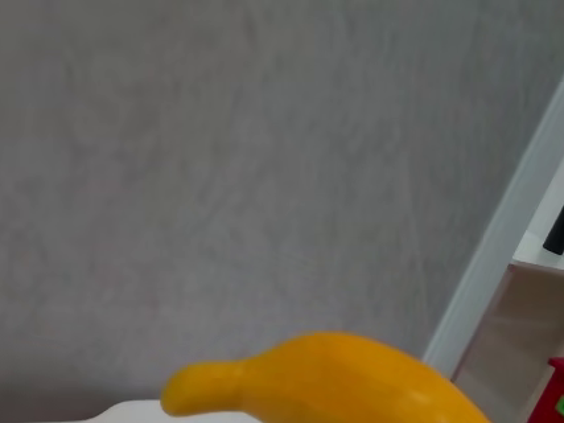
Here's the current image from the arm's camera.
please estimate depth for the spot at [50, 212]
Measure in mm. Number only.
510
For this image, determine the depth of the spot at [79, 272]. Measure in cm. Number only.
54.4
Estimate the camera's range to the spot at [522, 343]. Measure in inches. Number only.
90.9
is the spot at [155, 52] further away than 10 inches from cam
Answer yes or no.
yes
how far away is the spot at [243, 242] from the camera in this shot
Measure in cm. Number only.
61.2
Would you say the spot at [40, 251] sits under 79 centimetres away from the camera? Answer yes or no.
yes
